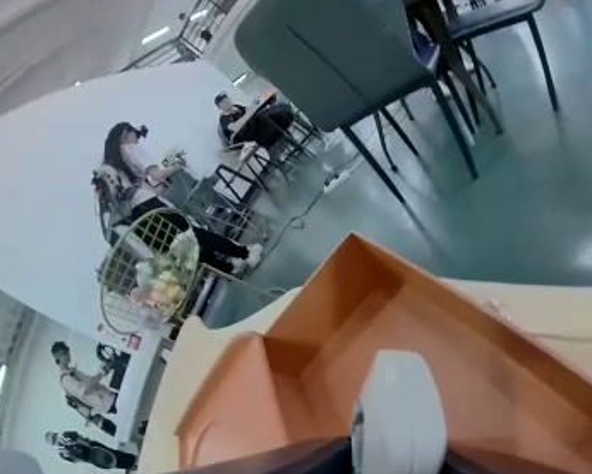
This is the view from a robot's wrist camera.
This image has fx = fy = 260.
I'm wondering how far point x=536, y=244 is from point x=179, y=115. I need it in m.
4.310 m
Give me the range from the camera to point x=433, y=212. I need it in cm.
86.0 cm
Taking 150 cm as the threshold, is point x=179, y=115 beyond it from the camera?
yep
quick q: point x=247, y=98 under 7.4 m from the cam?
yep
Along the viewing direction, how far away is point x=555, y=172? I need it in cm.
55.4 cm
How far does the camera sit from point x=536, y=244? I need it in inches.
19.0 in
